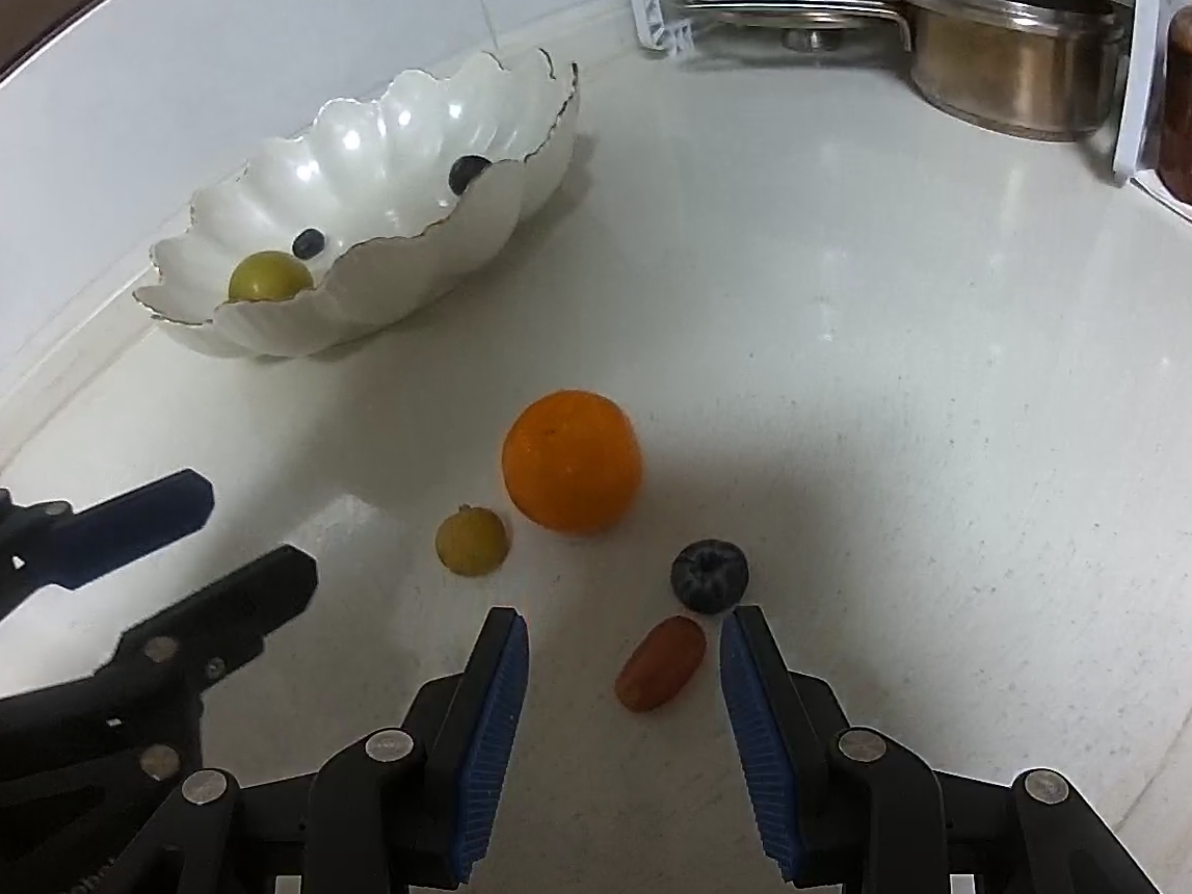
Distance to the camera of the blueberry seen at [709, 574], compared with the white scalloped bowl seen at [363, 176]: closer.
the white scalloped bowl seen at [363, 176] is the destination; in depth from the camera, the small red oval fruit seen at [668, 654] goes farther
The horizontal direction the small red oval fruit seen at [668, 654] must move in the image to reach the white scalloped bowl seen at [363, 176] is left.
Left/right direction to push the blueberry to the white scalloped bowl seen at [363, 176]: left.
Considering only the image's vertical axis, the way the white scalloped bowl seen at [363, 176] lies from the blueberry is up.
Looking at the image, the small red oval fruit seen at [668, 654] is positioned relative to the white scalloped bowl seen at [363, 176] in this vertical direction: down.
